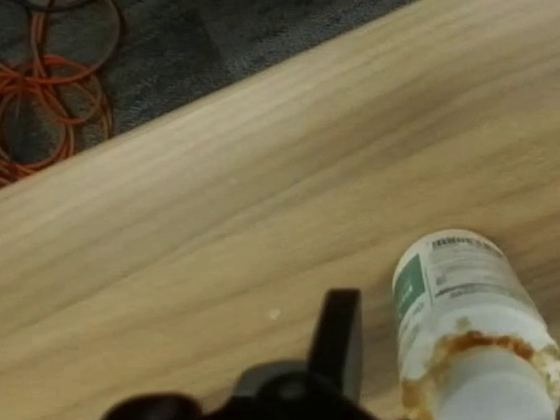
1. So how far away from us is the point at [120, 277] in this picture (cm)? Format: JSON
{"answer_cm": 26.4}
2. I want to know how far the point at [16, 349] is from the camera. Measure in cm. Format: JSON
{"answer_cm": 27.4}
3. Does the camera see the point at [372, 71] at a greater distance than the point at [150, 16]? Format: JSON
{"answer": false}
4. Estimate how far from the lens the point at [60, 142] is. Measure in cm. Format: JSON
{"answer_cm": 137.0}
